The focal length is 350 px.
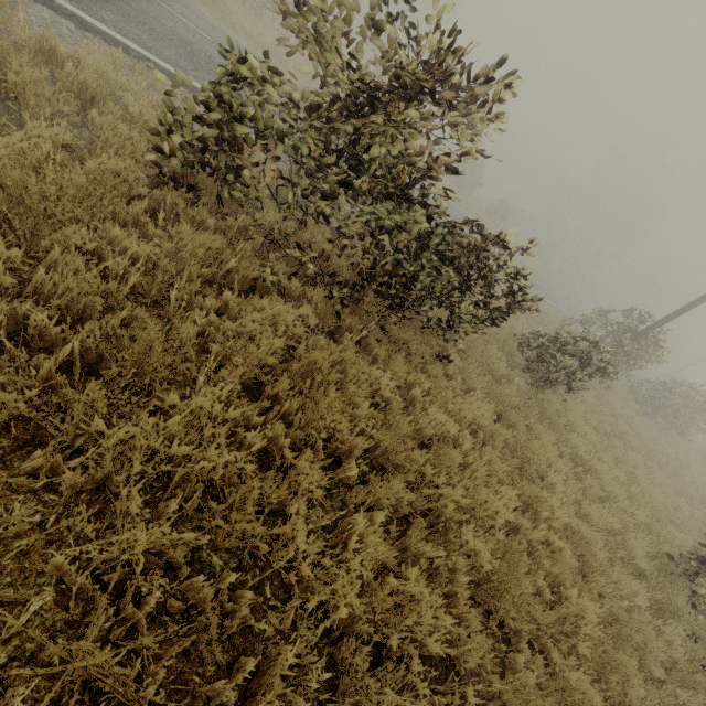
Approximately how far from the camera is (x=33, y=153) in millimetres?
3244

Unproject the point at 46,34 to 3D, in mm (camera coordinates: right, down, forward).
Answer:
(-3672, -3818, 4234)

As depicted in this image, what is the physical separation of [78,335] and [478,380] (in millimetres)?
6018

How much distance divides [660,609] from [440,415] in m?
5.22

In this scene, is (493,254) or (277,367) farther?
(493,254)

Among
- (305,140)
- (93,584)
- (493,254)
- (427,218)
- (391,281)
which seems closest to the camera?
(93,584)

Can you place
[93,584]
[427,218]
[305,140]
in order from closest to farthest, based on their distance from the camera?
[93,584], [305,140], [427,218]

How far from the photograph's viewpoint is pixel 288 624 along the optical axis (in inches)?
96.5

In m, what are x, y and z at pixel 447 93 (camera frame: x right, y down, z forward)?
(0.86, -2.37, 3.23)

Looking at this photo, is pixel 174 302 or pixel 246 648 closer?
pixel 246 648

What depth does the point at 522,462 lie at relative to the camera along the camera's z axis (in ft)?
19.8

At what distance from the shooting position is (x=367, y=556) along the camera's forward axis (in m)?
2.84

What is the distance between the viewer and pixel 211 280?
4.31 meters

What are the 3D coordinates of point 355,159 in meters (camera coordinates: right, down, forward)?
(0.03, -2.10, 3.82)

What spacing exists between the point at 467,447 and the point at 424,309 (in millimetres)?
2030

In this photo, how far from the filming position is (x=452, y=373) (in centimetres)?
669

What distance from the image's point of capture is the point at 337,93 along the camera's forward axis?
3484 mm

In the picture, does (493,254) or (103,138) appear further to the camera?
(493,254)

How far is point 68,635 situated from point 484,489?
3.83 metres

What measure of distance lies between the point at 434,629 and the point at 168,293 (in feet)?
12.6

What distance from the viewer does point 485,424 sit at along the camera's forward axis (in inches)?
234

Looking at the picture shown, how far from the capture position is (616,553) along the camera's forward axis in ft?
19.9

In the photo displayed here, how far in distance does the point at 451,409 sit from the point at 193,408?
380 cm
